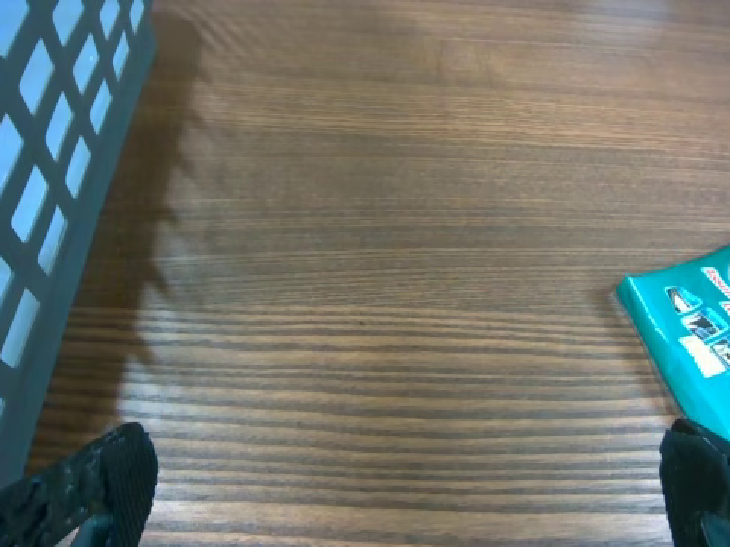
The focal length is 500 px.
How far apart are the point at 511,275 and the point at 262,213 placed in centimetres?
13.8

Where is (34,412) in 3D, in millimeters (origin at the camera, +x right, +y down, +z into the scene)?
(-130, 55, 206)

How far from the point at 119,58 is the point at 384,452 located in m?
0.227

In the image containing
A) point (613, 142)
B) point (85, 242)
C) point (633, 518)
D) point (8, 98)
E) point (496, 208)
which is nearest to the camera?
point (8, 98)

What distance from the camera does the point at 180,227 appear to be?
10.42 inches

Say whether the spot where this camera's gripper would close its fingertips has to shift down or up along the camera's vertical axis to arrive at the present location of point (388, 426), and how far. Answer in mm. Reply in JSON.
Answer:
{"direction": "down", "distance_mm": 34}

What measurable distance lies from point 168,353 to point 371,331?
9.3cm

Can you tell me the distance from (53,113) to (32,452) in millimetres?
132

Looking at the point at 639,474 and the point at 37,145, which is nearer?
the point at 37,145

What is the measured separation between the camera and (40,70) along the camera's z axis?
181 millimetres

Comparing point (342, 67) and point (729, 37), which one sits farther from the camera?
point (729, 37)

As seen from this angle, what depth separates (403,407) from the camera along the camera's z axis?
8.76 inches

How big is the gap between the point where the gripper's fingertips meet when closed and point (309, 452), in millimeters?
128

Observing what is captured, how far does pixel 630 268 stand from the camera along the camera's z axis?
0.874 ft

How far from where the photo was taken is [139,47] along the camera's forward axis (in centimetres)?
28.3

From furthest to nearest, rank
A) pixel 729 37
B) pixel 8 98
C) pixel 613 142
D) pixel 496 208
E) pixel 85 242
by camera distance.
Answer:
pixel 729 37 > pixel 613 142 > pixel 496 208 > pixel 85 242 > pixel 8 98

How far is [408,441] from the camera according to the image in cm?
21.5

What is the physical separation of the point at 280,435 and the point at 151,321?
0.082 metres

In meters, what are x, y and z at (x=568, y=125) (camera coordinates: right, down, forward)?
(0.138, -0.101, 0.322)

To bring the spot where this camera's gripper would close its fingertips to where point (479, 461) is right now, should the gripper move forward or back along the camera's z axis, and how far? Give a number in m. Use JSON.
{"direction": "forward", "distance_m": 0.117}

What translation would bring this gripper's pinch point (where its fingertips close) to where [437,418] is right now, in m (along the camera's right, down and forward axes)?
(0.025, 0.032, 0.126)

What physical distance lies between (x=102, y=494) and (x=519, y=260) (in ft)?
0.743

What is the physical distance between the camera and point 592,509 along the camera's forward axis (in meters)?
0.203

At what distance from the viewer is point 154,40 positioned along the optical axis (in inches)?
12.37

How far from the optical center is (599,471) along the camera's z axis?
8.32 inches

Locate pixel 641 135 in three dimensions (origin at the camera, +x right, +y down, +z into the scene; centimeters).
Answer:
(19.0, -9.5, 32.2)

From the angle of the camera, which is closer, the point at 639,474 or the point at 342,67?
the point at 639,474
